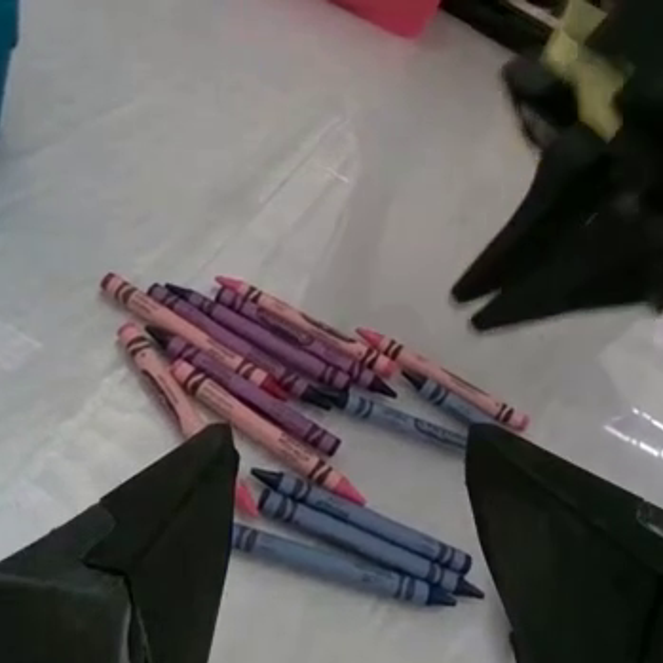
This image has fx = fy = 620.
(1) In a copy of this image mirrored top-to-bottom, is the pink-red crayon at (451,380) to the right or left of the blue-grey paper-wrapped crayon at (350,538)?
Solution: right
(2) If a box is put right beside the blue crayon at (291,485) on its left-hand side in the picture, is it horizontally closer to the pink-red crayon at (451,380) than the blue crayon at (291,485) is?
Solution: no
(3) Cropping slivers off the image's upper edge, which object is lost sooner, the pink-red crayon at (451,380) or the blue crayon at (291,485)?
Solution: the pink-red crayon
